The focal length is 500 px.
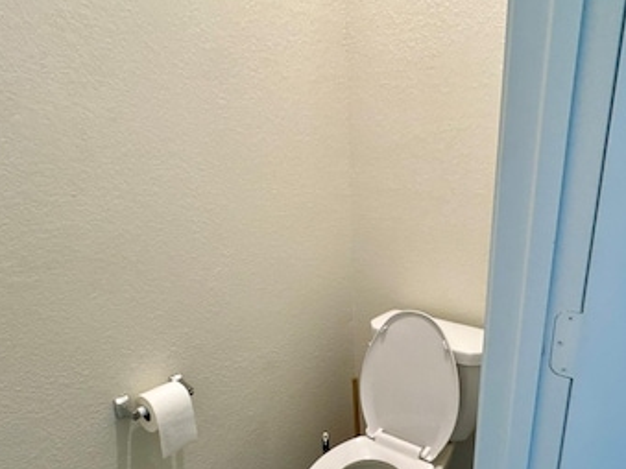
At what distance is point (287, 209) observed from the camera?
5.30ft

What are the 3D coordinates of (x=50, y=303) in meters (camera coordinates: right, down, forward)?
(-0.55, 0.16, 1.14)

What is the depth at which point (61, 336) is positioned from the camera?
1161 millimetres

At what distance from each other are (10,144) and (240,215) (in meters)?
0.57

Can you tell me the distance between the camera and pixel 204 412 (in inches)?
57.3

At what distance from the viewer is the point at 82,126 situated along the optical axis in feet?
3.81

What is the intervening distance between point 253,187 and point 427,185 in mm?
546

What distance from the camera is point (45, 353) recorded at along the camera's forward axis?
1.14m

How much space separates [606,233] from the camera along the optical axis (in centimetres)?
53

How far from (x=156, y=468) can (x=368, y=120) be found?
124 cm

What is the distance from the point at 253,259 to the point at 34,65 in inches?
27.3

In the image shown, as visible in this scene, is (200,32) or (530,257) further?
(200,32)

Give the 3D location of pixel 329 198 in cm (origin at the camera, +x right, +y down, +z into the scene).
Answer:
(7, -11, 176)

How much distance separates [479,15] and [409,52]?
0.23 meters

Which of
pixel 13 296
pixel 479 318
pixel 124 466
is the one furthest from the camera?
pixel 479 318

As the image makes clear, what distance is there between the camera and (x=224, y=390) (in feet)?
4.92

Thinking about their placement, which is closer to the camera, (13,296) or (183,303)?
(13,296)

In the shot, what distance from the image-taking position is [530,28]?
0.56 m

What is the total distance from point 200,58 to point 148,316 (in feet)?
2.13

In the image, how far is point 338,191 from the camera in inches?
70.1

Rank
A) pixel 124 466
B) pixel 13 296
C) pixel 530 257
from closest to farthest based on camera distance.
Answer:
pixel 530 257
pixel 13 296
pixel 124 466

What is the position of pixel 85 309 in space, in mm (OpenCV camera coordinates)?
(-503, 180, 1195)

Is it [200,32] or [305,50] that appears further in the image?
[305,50]
